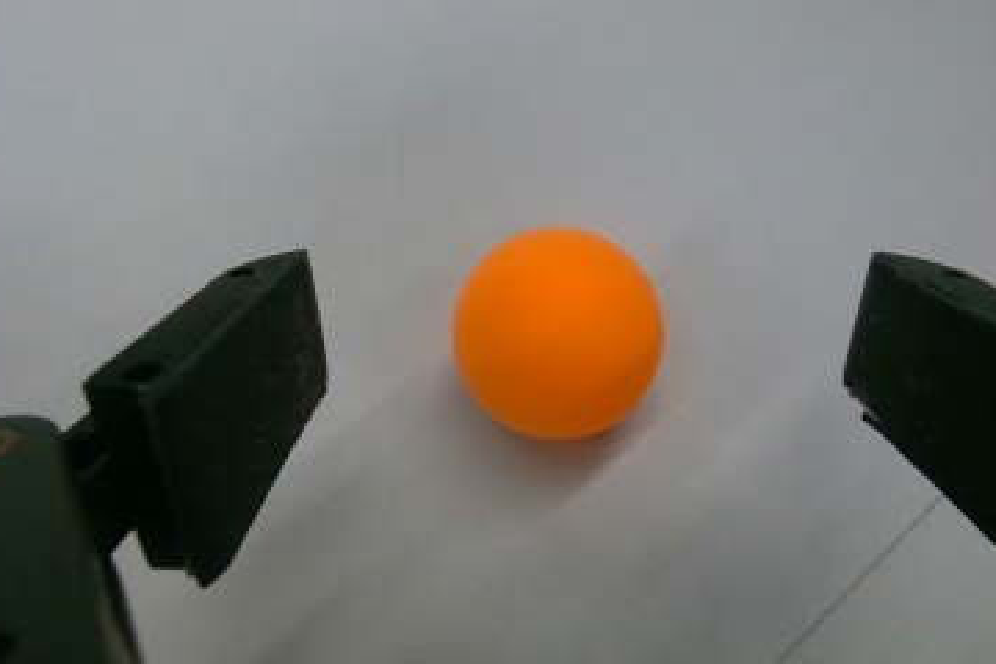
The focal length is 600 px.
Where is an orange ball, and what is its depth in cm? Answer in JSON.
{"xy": [557, 314], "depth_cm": 10.2}
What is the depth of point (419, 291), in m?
0.138
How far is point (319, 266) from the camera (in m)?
0.139
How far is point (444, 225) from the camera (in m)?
0.145
